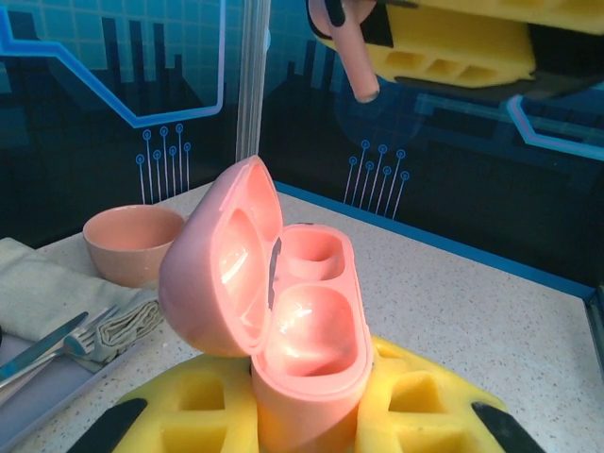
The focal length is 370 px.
Checking: how far is the pink earbud at pixel (354,57) from the empty well at pixel (310,332)?
A. 1.3 in
B. 2.5 in
C. 0.7 in
Answer:
B
How far from the open pink case at pixel (236,274) is the surface at (489,366)?
A. 8.9 in
B. 17.5 in
Answer:
B
How distant is the surface at (217,92) from the surface at (416,277)?
A. 20.3 in
B. 9.4 in
Answer:
A
The open pink case at pixel (236,274) is it farther from camera than the surface at (489,366)?
A. No
B. Yes
Answer:
A
Can you measure the surface at (331,82) to the surface at (163,229)?
A. 29.1 in
B. 10.2 in
C. 17.3 in
D. 49.1 in
Answer:
C
which one is more distant the surface at (163,229) or the empty well at pixel (310,332)
A. the surface at (163,229)
B. the empty well at pixel (310,332)
Answer:
A
What depth does the camera see the pink earbud at pixel (354,57) at?
A. 5.1 in
B. 7.7 in
C. 11.4 in
D. 3.4 in
Answer:
D
